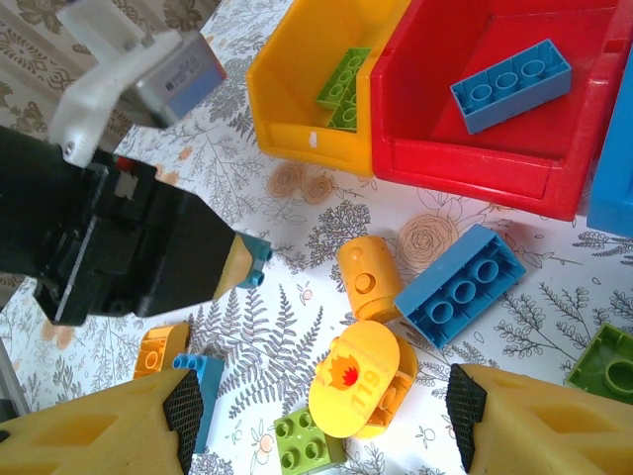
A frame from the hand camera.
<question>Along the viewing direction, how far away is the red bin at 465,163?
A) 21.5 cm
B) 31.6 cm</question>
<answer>A</answer>
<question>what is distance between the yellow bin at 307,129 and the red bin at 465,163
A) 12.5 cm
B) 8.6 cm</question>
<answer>A</answer>
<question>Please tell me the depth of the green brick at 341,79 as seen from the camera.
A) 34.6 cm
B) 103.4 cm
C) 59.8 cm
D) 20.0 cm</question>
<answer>A</answer>
